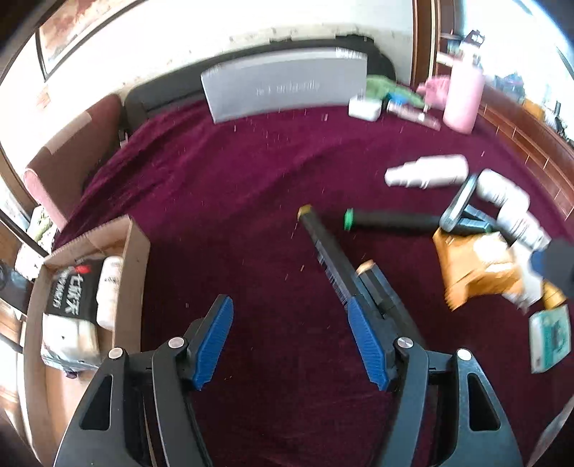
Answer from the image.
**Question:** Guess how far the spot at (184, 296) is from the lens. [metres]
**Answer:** approximately 0.157 metres

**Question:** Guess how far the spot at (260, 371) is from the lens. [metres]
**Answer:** approximately 0.121 metres

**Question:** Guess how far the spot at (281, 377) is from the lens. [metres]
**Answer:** approximately 0.117 metres

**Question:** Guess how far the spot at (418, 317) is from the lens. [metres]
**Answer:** approximately 0.127 metres

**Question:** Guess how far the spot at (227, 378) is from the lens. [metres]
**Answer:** approximately 0.119 metres

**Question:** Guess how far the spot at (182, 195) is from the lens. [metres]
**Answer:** approximately 0.231 metres

